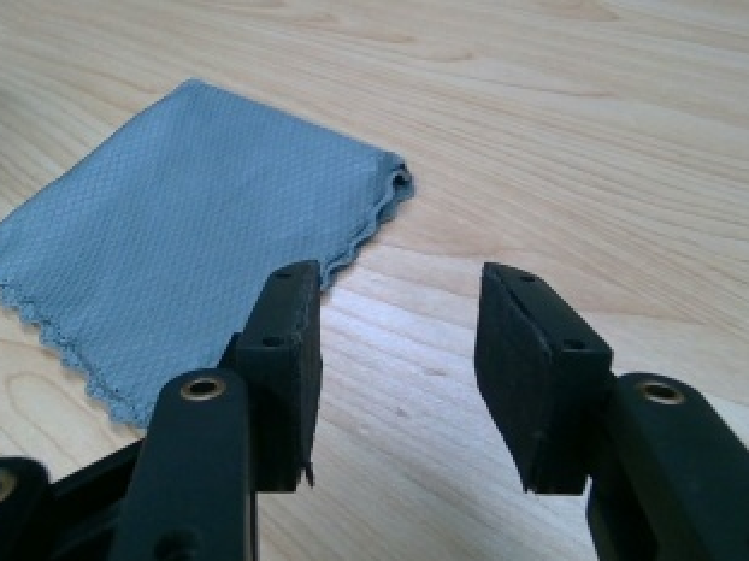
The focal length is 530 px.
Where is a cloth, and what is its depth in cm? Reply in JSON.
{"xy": [222, 191], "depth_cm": 20.3}
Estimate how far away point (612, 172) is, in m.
0.192
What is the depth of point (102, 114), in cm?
24.4
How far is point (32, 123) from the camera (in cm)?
24.5
